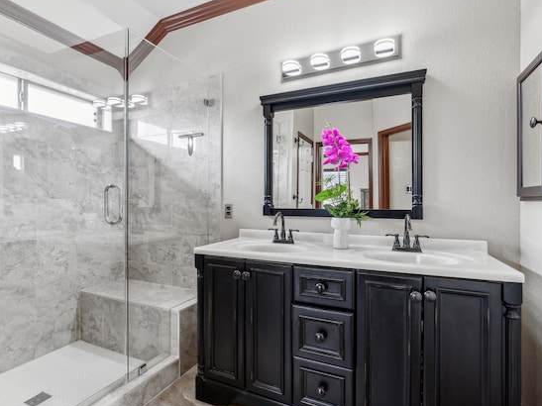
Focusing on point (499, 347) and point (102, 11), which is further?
point (102, 11)

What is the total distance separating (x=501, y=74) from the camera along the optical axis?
1637 mm

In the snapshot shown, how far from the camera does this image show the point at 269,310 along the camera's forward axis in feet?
5.15

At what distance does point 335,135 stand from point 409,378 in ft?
4.44

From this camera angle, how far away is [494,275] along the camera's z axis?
1.16 metres

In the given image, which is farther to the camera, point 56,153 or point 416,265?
point 56,153

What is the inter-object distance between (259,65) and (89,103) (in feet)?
4.45

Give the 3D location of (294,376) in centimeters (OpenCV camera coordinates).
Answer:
(12, 85, 151)

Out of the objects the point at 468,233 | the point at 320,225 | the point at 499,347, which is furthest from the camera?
the point at 320,225

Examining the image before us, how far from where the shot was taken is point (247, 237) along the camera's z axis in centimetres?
227

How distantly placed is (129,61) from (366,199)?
1.95 meters

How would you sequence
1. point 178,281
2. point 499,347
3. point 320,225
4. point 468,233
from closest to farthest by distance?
1. point 499,347
2. point 468,233
3. point 320,225
4. point 178,281

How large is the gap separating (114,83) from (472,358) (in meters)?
2.72

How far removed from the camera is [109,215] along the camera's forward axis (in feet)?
7.95

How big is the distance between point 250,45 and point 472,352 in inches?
89.6

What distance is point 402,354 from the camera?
1295mm

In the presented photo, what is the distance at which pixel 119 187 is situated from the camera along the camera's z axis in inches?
94.0

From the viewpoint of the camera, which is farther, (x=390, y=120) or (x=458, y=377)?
(x=390, y=120)

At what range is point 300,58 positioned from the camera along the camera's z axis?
212cm

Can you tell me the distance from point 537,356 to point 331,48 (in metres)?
2.05

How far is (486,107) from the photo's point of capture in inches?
65.7

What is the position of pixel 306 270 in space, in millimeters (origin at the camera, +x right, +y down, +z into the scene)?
(172, 328, 1488)

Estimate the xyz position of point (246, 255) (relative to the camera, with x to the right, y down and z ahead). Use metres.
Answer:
(-0.13, 0.28, 1.62)
